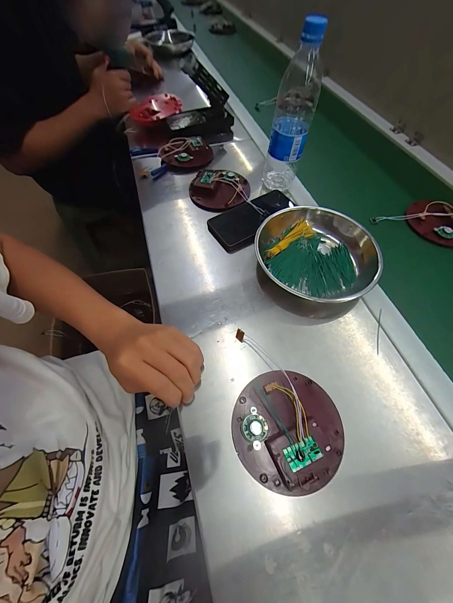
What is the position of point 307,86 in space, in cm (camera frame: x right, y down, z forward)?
(12.3, -32.5, 35.4)

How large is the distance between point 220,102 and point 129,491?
0.809 meters

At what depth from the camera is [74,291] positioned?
33.4 cm

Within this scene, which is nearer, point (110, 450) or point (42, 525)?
point (42, 525)

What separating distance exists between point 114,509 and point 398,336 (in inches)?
17.20

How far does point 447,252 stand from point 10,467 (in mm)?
697

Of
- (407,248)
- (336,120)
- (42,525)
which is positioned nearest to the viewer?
(42,525)

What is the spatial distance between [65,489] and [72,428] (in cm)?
7.0

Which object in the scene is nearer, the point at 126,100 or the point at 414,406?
the point at 414,406

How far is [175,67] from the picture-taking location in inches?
37.78

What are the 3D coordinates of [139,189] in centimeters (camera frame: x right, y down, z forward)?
(-19.1, -24.5, 51.3)

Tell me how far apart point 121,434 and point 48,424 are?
0.308ft

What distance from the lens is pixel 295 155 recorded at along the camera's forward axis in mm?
418

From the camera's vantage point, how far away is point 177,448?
1.232ft

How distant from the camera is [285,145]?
0.403 m

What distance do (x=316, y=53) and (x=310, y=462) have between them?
50.8cm

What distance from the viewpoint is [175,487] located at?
351mm

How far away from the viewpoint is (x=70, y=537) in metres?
0.264

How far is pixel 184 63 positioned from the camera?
49.5 cm

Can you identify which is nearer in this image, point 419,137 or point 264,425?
point 264,425

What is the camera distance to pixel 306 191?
1.604 feet

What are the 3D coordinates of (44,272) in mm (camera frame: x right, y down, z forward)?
(-263, -43, 339)

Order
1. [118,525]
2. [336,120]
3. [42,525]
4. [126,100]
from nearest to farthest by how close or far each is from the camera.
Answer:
[42,525]
[118,525]
[336,120]
[126,100]
